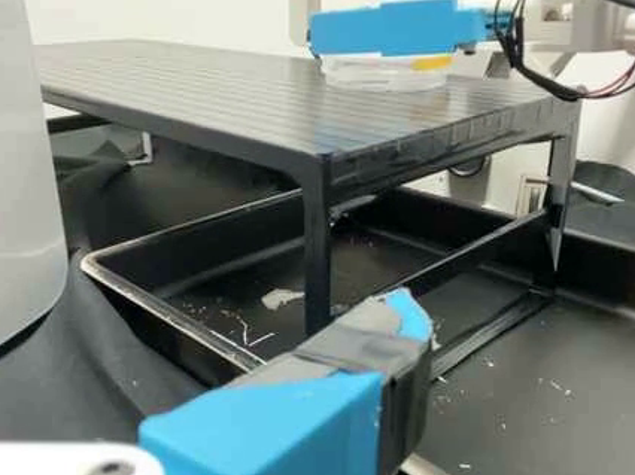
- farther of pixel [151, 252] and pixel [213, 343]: pixel [151, 252]
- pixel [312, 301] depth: 30 centimetres
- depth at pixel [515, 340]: 43 centimetres
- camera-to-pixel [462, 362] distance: 41 centimetres
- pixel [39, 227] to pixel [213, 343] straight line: 16 centimetres
